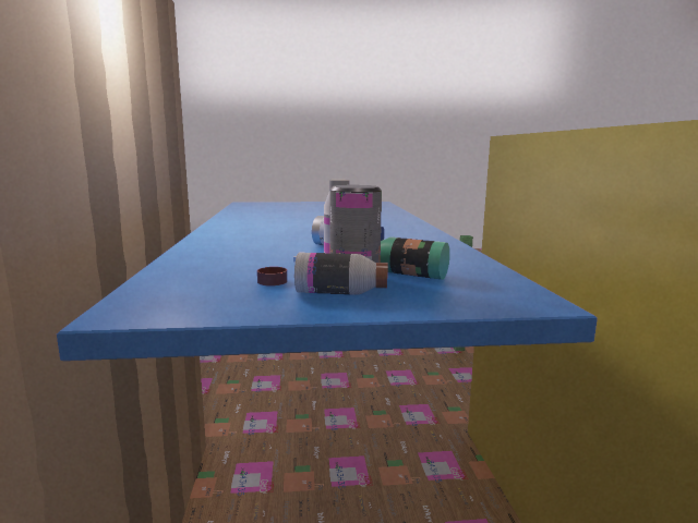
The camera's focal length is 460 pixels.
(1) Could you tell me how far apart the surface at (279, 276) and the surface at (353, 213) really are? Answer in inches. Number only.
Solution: 4.8
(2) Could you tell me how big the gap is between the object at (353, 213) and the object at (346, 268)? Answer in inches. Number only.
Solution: 0.3
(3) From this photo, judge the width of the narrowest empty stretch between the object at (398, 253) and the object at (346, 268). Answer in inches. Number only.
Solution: 2.5
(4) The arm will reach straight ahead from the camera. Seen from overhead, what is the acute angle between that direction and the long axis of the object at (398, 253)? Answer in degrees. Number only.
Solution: 63
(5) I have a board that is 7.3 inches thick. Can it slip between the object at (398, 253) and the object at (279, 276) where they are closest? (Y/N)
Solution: N
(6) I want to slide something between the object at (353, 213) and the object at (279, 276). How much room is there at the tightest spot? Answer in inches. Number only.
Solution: 2.2
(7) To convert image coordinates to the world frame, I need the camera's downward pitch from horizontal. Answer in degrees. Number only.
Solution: 13
